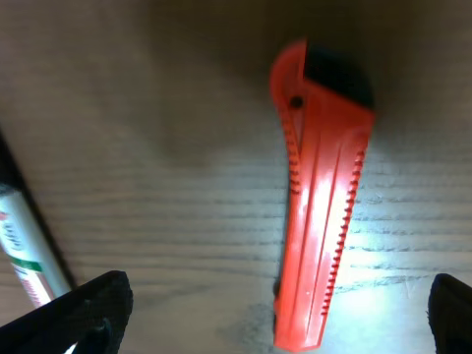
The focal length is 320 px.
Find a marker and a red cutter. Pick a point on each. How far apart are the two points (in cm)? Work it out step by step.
Marker: at (5, 203), depth ≈ 13.7 cm
Red cutter: at (320, 87), depth ≈ 10.9 cm
Gap in the image plane ≈ 13.9 cm
Depth gap = 13.7 - 10.9 = 2.8 cm
Distance = √(gap in the image plane² + depth gap²) = √(13.9² + 2.8²) = 14.2 cm
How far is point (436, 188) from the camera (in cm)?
13.5
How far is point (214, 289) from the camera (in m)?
0.163
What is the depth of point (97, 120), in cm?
13.5
